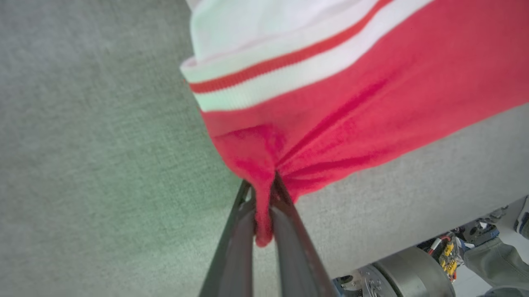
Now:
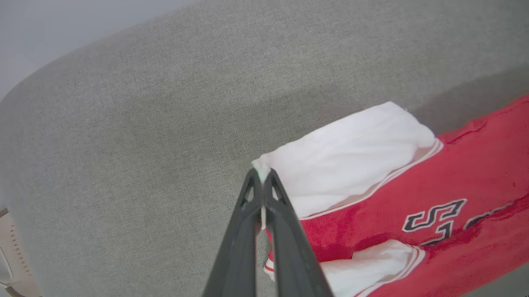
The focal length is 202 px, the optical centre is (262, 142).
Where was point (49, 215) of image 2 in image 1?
out of view
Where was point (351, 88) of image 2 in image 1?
out of view
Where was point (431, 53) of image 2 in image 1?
out of view
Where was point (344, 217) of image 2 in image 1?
out of view
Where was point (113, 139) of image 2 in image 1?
out of view
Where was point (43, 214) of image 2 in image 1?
out of view
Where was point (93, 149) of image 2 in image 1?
out of view
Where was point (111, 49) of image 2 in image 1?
out of view
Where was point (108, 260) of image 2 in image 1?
out of view
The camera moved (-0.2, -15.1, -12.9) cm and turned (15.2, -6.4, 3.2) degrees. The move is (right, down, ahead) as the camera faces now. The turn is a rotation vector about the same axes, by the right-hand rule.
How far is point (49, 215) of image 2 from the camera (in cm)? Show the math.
Match in image 1: out of view, so can't triangulate
Estimated depth ≈ 22.6 cm
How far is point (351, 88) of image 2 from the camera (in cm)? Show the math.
Match in image 1: out of view, so can't triangulate
Estimated depth ≈ 23.4 cm
